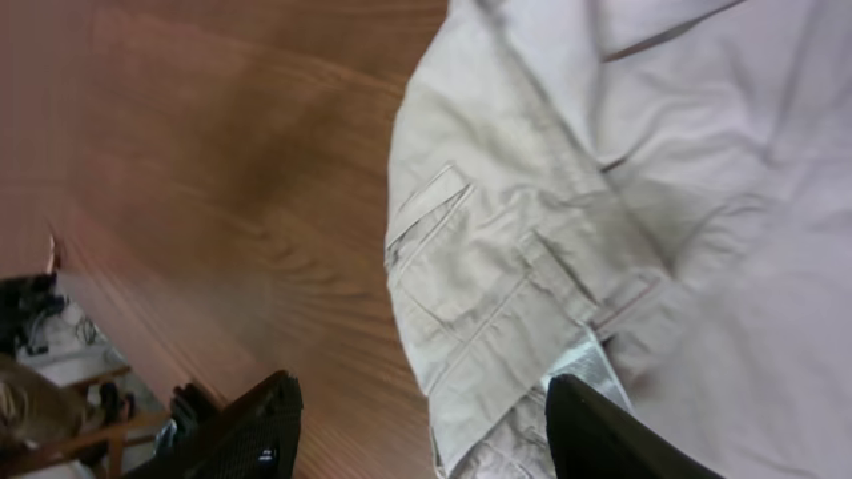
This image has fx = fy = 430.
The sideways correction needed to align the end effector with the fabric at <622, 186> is 11 cm right.
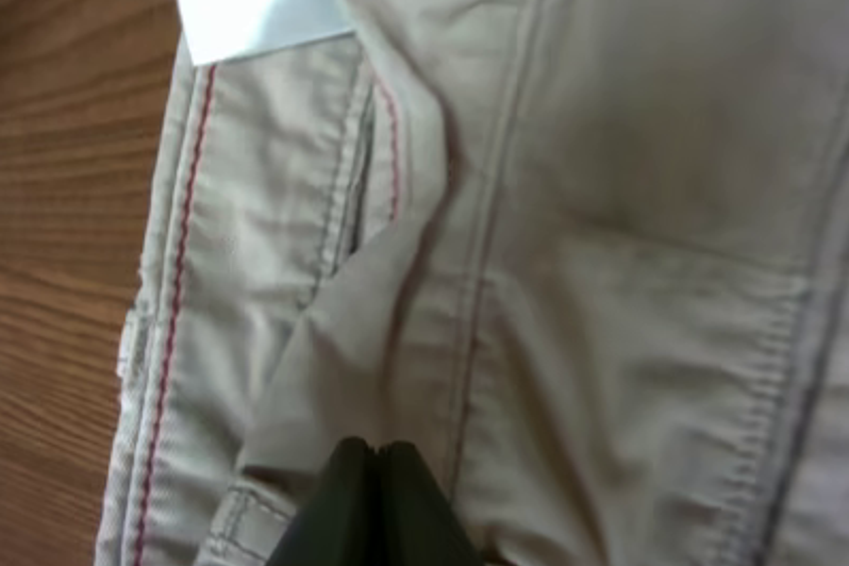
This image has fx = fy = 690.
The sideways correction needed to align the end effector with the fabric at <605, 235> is 5 cm right.
